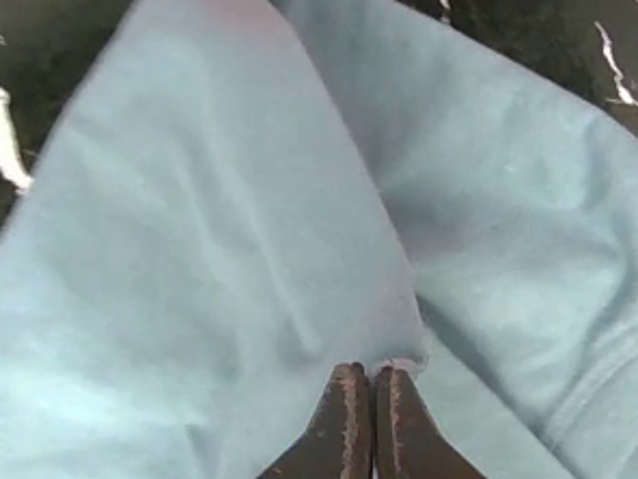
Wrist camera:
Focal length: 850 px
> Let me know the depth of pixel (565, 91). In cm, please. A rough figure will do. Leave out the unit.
24
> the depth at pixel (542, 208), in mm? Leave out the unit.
248
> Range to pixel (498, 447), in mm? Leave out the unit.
255
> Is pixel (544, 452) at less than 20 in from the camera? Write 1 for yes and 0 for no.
1
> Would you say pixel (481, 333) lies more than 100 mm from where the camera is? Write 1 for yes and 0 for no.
1
